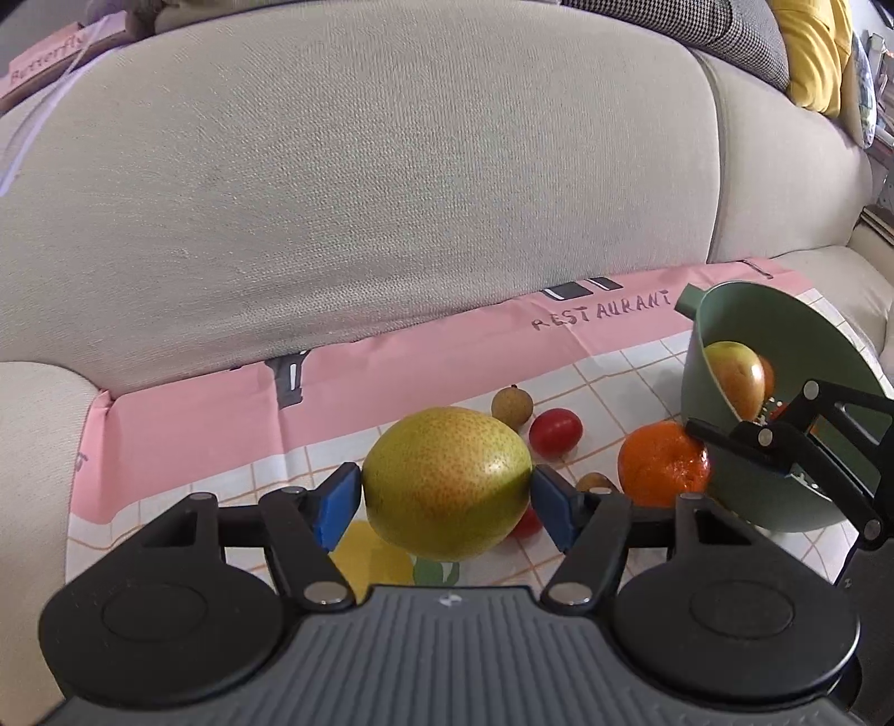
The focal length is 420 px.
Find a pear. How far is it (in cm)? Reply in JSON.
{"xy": [445, 477], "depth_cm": 12.5}
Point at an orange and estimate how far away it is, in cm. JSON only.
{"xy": [662, 462], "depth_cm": 16.6}
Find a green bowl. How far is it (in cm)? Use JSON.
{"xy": [802, 346], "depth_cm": 25.2}
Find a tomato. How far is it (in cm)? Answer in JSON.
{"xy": [557, 429], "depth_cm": 23.2}
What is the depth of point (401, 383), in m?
0.284
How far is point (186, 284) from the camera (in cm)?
27.1
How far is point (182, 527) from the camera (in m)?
0.076
